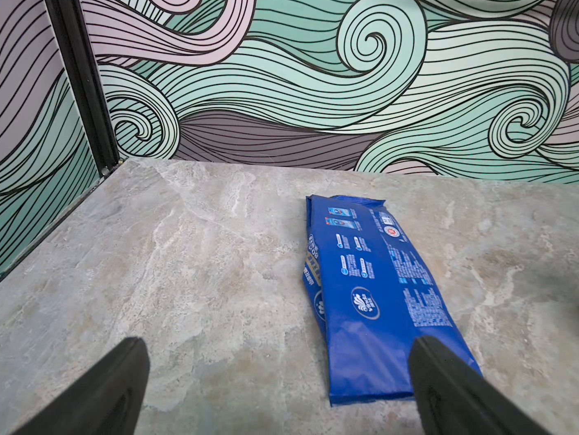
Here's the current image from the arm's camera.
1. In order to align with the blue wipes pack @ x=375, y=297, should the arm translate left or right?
Right.
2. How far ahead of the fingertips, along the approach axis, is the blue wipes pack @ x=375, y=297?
Roughly 0.107 m.
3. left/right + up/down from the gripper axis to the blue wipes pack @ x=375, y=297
Right by 0.081 m / down by 0.088 m.
